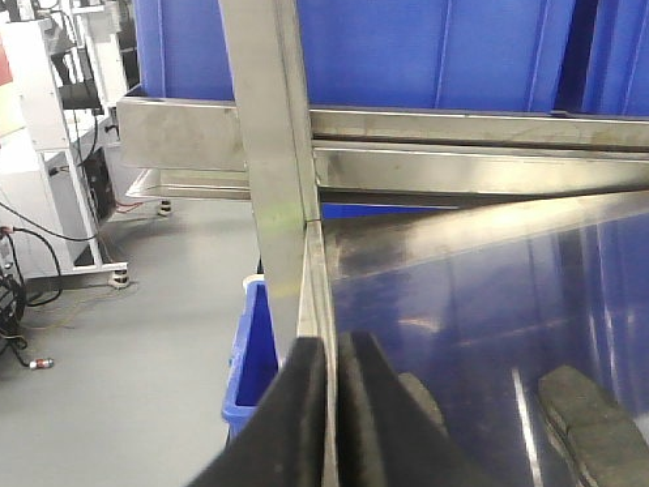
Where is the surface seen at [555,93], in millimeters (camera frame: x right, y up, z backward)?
(250, 163, -691)

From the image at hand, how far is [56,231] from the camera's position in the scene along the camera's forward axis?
2211mm

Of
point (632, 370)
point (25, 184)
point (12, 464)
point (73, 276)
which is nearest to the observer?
point (632, 370)

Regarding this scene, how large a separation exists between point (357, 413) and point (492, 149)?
1.904 ft

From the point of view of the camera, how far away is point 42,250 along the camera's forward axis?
2249mm

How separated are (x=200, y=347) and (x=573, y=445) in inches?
66.24

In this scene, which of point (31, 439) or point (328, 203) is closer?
point (328, 203)

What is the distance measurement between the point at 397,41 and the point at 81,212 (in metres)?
1.886

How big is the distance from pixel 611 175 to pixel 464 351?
32.4 cm

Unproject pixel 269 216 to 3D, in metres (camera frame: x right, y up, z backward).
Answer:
(-0.053, 0.027, -0.623)

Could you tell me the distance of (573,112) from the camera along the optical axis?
730mm

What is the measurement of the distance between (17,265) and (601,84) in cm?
191.0

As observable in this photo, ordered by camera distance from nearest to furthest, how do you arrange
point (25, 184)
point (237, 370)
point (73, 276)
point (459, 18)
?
point (459, 18)
point (237, 370)
point (25, 184)
point (73, 276)

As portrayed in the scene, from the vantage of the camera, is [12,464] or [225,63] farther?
[12,464]

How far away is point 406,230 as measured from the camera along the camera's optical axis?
0.586m

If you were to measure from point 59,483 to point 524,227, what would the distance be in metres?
1.302

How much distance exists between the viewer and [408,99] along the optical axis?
0.683m

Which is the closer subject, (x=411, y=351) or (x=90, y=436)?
(x=411, y=351)

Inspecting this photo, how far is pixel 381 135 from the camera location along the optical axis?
65.0 cm

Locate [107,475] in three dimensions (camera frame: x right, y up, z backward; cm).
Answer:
(-48.3, -51.8, -147.5)

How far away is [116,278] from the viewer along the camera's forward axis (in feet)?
7.681

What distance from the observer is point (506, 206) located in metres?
0.613

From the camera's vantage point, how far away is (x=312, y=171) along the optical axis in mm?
611
